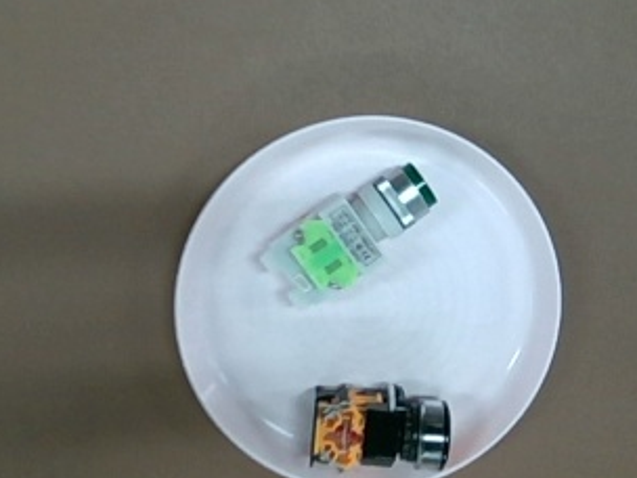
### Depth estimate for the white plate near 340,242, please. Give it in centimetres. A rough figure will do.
37

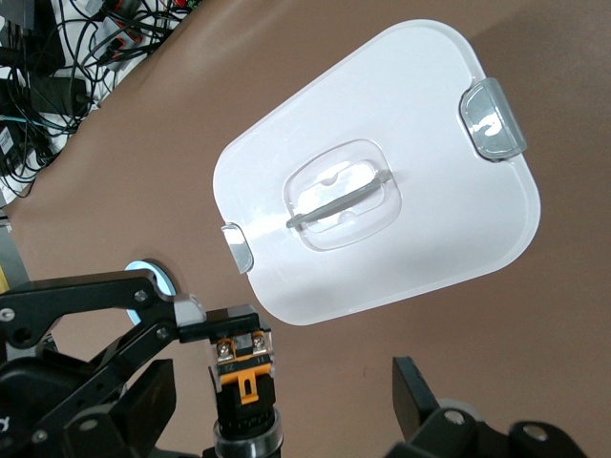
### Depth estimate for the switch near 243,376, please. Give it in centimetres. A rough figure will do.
24

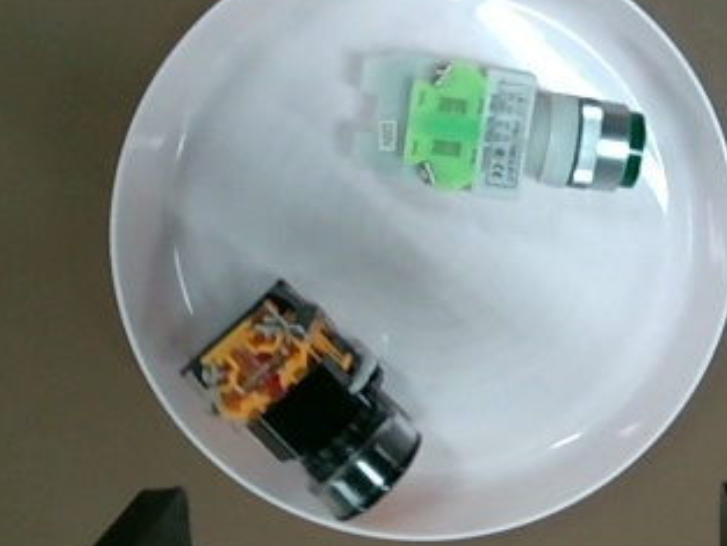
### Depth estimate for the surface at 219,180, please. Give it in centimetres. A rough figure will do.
28

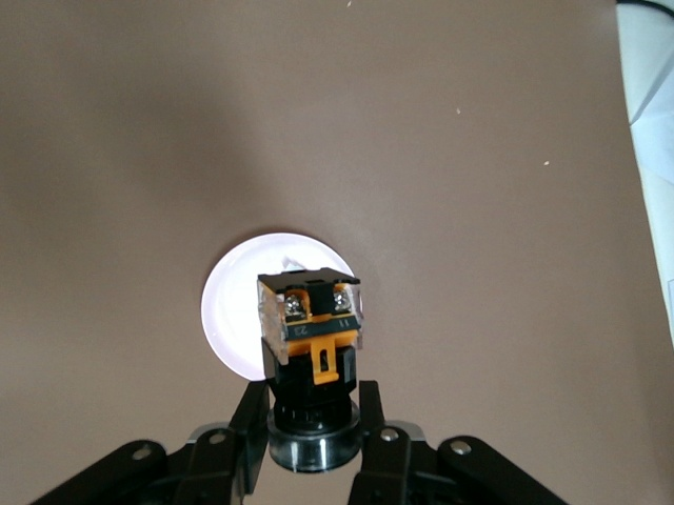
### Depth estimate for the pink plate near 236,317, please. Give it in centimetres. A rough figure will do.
48

